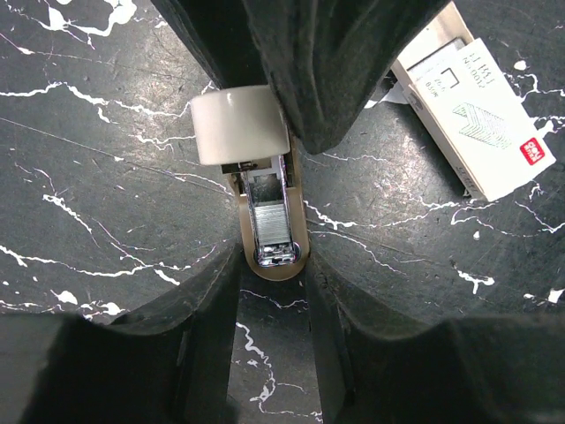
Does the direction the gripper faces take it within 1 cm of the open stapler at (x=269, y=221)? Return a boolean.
False
